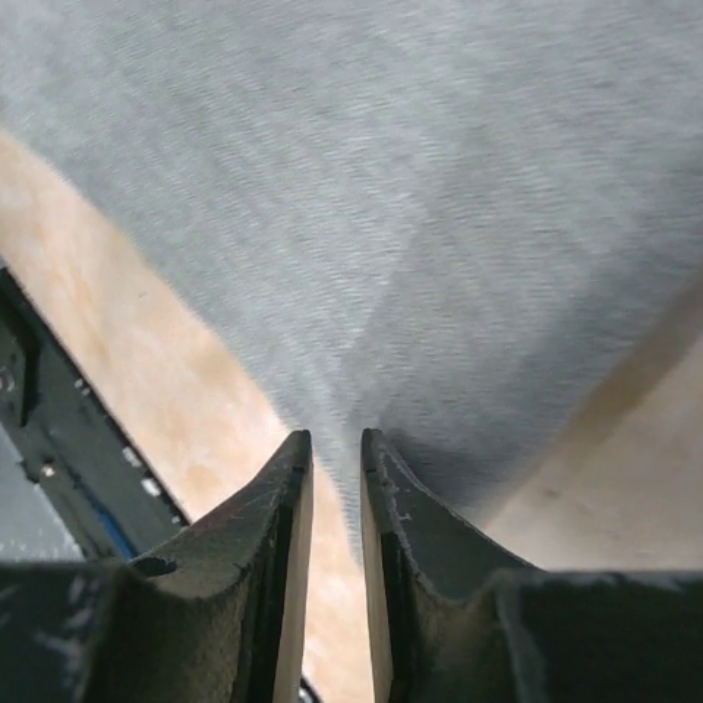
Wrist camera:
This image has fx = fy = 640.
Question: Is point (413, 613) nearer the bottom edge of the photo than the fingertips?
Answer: yes

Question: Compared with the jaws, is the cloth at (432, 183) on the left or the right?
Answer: right

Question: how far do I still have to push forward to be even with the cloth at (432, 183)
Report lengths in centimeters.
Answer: roughly 3.2 cm

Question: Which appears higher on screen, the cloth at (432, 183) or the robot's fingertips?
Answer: the cloth at (432, 183)

